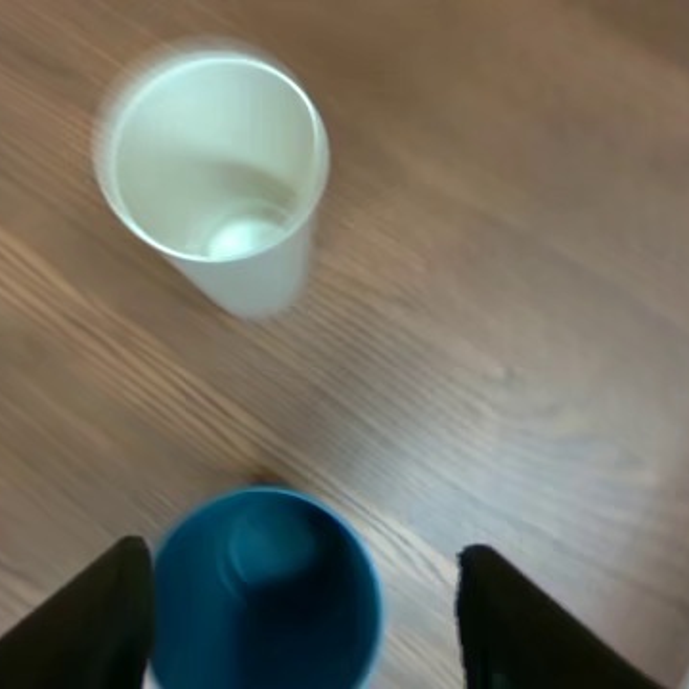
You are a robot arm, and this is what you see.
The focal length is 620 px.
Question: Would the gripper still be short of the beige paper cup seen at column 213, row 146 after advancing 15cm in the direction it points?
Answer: yes

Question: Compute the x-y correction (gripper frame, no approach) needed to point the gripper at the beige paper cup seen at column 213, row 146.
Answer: 4.8cm left / 2.6cm up

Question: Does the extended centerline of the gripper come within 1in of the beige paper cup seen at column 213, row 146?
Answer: no

